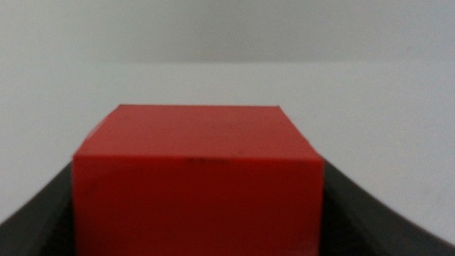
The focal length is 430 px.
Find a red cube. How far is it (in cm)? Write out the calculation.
Pixel: (199, 175)
Opposite edges: (73, 180), (322, 180)
Apparent size = 322 - 73 = 249 px
Physical size ≈ 5.8 cm
Distance from the camera = focal length × physical size / apparent size = 430 × 5.8 / 249 = 10.0 cm
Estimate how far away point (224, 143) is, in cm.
10.9
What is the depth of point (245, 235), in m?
0.096
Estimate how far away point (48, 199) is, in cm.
9.4
